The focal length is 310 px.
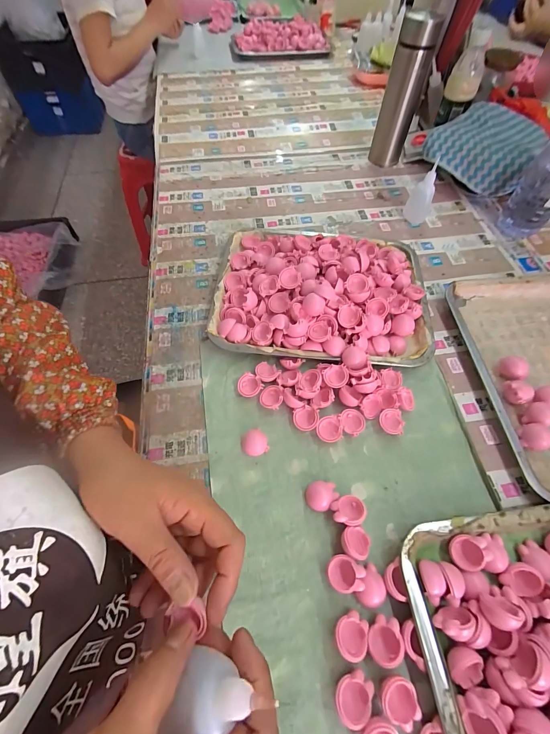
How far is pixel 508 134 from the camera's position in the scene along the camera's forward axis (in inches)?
22.23

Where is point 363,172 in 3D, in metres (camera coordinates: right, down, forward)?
(0.184, -0.405, 0.651)

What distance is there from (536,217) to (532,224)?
1.6cm

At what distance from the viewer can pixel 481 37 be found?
55.7 cm

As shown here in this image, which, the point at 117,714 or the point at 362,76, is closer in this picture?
the point at 117,714

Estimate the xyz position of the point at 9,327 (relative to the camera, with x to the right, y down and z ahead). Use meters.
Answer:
(-0.240, -0.035, 0.282)

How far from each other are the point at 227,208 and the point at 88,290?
1.208 meters

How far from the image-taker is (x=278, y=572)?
0.298 m

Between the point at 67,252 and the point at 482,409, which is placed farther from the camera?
the point at 67,252

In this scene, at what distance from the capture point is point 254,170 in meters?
0.648

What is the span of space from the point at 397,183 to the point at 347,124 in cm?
24.1

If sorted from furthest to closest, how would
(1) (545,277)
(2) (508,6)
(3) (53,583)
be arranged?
(2) (508,6) → (1) (545,277) → (3) (53,583)

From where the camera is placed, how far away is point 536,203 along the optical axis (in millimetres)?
495

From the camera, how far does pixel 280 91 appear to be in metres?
0.838

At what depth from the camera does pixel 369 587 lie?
28.2 cm

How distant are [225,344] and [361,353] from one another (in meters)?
0.172

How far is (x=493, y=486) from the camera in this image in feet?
1.121

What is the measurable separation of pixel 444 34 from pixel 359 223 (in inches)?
17.60

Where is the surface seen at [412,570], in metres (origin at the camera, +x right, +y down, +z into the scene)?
(0.124, 0.184, 0.283)

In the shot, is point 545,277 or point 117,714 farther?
point 545,277

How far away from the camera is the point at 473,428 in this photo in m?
0.375

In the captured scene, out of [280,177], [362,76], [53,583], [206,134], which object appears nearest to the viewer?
[53,583]

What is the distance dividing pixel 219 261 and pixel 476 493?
46.8cm
